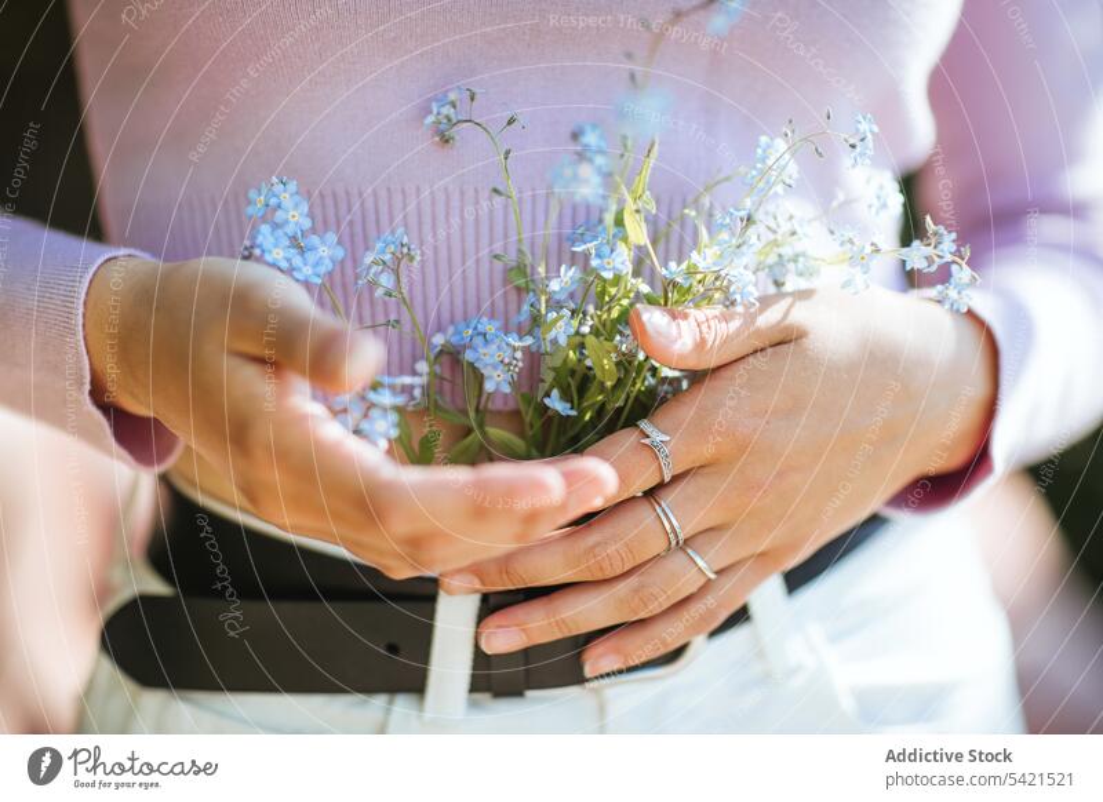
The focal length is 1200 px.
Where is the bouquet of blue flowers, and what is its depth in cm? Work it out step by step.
Position in the image: (596, 285)
Opposite edges: (331, 401), (954, 236)
Span in the image = √((954 - 331)² + (401 - 236)²) = 644 px
Physical span ≈ 21.4 cm
Depth = focal length · physical span / span in the image = 1200 · 21.4 / 644 = 39.9 cm
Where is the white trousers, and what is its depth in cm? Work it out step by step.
Position in the image: (743, 678)
Opposite edges: (82, 726), (1005, 637)
Span in the image = √((1005 - 82)² + (726 - 637)²) = 927 px
Physical span ≈ 35.2 cm
Depth = focal length · physical span / span in the image = 1200 · 35.2 / 927 = 45.6 cm
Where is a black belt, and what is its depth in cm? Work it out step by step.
Position in the image: (323, 618)
Opposite edges: (113, 618), (858, 546)
Span in the image = √((858 - 113)² + (618 - 546)²) = 748 px
Physical span ≈ 26.8 cm
Depth = focal length · physical span / span in the image = 1200 · 26.8 / 748 = 43.0 cm
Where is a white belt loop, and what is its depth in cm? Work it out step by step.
Position in the image: (451, 656)
Opposite edges: (443, 715), (459, 595)
Span in the image = √((459 - 443)² + (715 - 595)²) = 121 px
Physical span ≈ 4.3 cm
Depth = focal length · physical span / span in the image = 1200 · 4.3 / 121 = 42.6 cm
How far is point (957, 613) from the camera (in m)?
0.475
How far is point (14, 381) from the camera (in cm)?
41.7
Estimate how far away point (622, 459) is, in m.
0.398
